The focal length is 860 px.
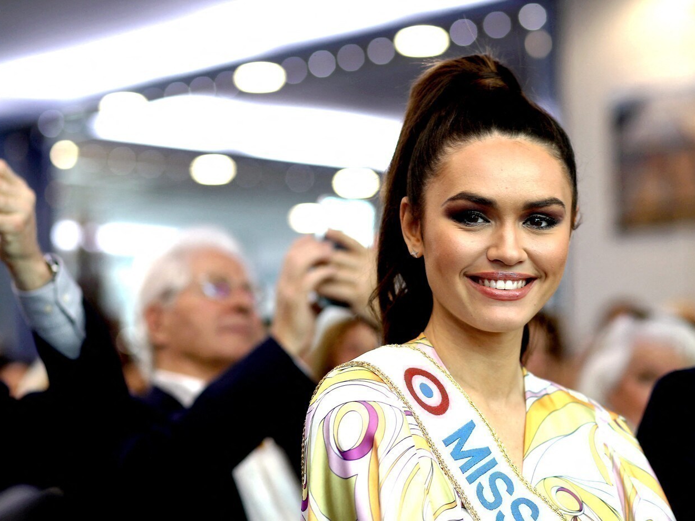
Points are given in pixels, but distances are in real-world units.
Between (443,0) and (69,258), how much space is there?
458cm

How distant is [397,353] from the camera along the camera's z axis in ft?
3.81

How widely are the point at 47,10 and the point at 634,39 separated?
3.67 metres

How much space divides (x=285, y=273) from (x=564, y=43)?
4113mm

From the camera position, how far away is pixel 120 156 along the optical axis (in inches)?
320

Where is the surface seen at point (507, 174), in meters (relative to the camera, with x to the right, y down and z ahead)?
(0.21, -0.11, 1.11)

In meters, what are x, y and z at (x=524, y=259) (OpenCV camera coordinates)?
(0.23, 0.00, 1.12)

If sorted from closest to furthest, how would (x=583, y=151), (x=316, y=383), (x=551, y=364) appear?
(x=316, y=383) < (x=551, y=364) < (x=583, y=151)

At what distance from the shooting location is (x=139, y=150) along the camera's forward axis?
7.98 metres

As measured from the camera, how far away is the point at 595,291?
526 cm

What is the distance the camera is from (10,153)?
26.9 ft

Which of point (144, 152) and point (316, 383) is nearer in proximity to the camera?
point (316, 383)

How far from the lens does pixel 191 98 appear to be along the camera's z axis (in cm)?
706

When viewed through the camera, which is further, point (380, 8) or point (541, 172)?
point (380, 8)

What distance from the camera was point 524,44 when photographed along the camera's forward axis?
5.44 meters

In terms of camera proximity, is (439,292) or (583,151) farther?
(583,151)

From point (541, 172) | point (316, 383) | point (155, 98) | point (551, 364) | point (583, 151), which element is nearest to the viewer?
point (541, 172)

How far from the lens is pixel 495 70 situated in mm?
1280

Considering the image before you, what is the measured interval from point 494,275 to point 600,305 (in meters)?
4.32

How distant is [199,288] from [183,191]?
606 centimetres

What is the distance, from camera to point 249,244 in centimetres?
782

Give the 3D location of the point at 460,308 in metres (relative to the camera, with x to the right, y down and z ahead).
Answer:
(0.15, 0.06, 1.14)

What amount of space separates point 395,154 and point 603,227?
4.21m
